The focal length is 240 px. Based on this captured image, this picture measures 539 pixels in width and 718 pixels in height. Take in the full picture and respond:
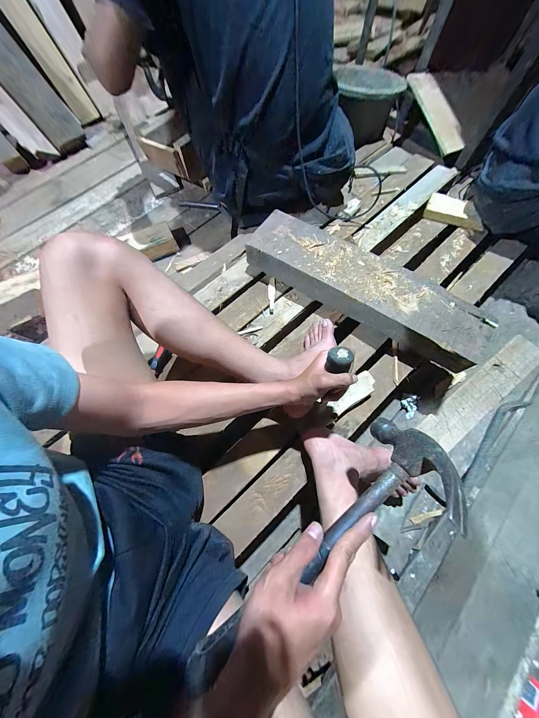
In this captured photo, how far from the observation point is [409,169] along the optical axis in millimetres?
768

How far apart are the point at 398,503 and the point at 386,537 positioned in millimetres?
69

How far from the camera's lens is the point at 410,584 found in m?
0.49

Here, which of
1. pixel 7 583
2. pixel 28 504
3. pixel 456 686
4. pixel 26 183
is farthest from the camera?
pixel 26 183

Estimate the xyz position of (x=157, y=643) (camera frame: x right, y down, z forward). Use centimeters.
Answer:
(-12.6, 32.1, 27.1)

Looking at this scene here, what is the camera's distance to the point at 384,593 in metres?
0.28

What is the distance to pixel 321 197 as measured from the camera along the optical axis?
687 mm

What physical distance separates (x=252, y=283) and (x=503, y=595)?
78.4cm

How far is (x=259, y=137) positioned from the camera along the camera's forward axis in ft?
1.76

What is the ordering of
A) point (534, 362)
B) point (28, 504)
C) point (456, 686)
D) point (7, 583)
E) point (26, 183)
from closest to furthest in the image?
point (7, 583), point (28, 504), point (456, 686), point (534, 362), point (26, 183)

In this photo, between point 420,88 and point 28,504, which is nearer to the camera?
point 28,504

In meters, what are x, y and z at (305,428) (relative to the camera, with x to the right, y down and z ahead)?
(0.076, 0.145, 0.499)

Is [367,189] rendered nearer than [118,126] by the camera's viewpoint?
Yes

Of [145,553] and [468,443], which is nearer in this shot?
[145,553]

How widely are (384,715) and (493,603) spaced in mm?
341

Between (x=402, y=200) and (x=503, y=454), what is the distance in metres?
0.74

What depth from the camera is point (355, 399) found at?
0.50 meters

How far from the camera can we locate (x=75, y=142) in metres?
1.14

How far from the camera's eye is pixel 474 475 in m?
0.56

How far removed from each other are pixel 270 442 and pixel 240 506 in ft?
0.42

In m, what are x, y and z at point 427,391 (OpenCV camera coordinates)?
(0.427, 0.087, 0.648)

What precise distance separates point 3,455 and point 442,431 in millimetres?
748

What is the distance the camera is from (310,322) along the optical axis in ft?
1.98
